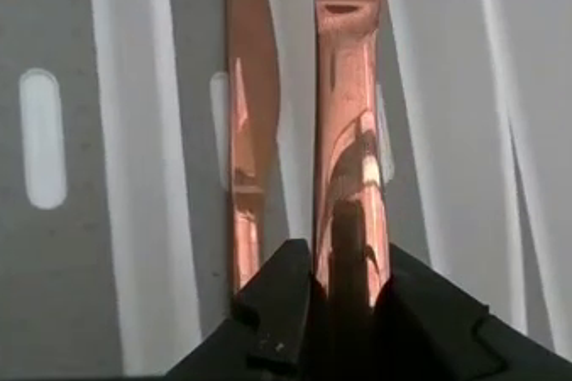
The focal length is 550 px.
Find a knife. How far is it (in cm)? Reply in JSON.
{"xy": [251, 39], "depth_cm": 19.9}
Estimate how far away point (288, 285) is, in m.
0.08
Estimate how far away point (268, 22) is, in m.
0.20
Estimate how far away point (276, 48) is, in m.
0.20
